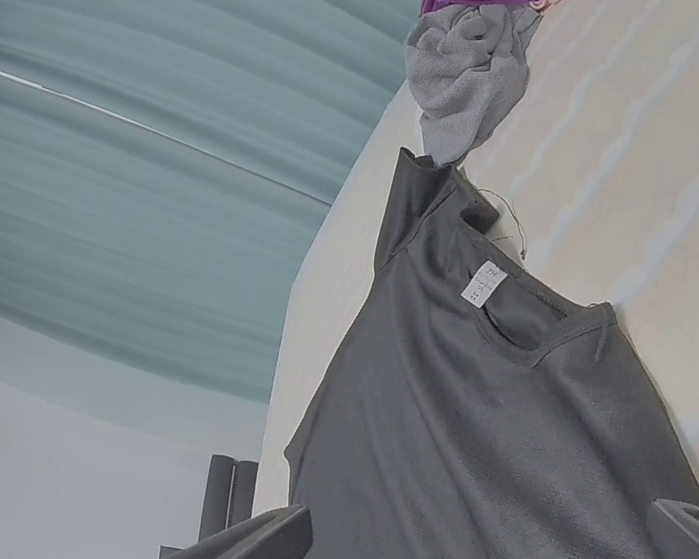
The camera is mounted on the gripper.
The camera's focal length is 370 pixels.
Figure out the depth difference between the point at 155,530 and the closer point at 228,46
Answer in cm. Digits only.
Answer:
48.4
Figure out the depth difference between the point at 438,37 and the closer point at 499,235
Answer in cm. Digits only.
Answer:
10.6
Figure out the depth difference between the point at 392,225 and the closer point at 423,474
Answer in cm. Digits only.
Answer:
22.4
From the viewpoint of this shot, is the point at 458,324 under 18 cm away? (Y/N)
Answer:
N
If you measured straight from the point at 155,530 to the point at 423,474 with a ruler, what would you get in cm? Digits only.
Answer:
249.1
